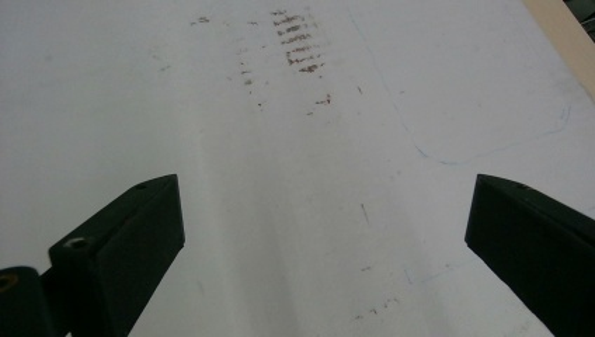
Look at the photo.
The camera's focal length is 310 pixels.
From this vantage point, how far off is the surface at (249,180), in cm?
Close to 22.5cm.
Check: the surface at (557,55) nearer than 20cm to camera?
nope
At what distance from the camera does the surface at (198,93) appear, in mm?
243mm or so.
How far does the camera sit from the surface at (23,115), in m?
Around 0.218m.
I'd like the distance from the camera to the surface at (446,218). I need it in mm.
About 236mm.
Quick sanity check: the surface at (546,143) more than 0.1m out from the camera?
yep
